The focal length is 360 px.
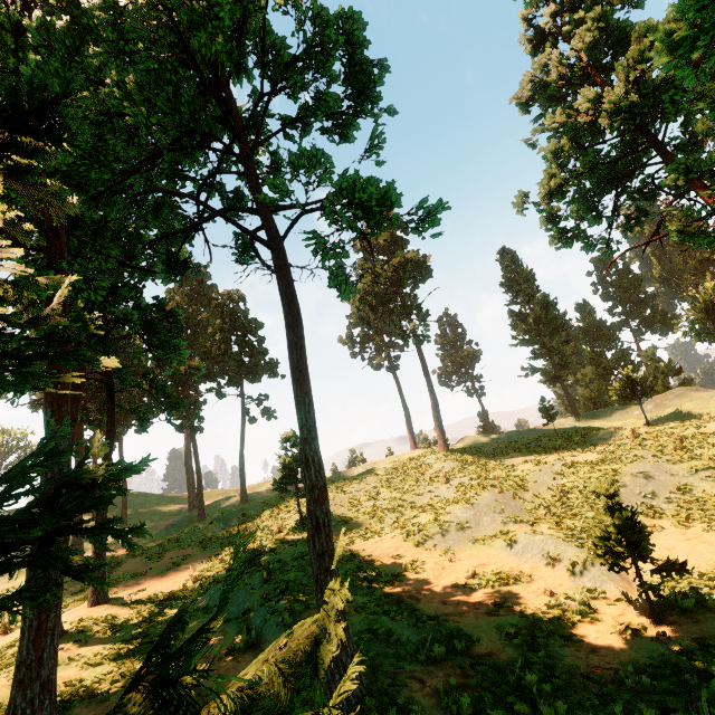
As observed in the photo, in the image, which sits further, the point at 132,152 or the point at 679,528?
the point at 679,528

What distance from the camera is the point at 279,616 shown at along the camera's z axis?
1170cm

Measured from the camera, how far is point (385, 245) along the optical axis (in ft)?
134

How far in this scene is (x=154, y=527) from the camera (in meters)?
39.5

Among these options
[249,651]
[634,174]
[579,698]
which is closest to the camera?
[579,698]

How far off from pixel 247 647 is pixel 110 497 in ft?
33.9

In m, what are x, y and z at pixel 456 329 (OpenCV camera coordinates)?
(16.21, -4.67, 58.62)

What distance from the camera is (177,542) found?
28312mm

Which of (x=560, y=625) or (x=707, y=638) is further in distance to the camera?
(x=560, y=625)

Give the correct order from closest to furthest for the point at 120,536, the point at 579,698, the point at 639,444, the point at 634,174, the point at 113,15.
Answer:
the point at 120,536 → the point at 113,15 → the point at 579,698 → the point at 634,174 → the point at 639,444

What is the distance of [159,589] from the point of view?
1941 cm

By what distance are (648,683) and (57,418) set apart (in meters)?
15.5

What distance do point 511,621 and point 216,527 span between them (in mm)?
26981

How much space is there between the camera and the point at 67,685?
409 inches

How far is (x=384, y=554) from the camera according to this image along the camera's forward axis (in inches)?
679

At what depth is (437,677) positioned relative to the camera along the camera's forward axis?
816cm

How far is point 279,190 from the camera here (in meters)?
7.93

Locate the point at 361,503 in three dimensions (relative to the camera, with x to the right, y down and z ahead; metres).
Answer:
(0.29, 10.95, 26.84)

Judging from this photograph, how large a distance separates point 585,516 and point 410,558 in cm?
826

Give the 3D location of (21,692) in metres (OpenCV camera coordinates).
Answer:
(-7.89, 7.87, 8.41)

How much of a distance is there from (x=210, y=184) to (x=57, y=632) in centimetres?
1322

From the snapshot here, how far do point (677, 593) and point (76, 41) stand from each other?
20.0 metres

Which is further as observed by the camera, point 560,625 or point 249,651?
point 249,651
